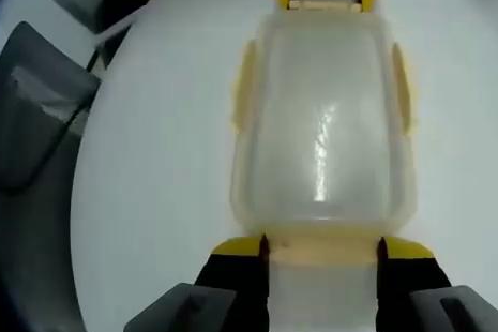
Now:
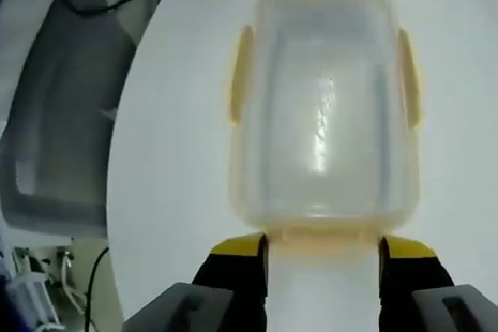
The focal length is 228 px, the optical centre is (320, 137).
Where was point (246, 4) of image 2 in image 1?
[171, 228]
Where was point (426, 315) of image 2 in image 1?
on the gripper
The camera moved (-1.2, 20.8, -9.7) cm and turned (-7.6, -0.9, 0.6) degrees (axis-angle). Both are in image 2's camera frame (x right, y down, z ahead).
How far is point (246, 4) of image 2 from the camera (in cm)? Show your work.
Same point in image 1: (171, 228)
Lens distortion: too large to triangulate
Depth by eye ≈ 23.0 cm
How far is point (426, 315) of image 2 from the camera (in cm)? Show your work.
Same point in image 1: it moves with the camera, so can't triangulate
Depth by eye ≈ 4.2 cm
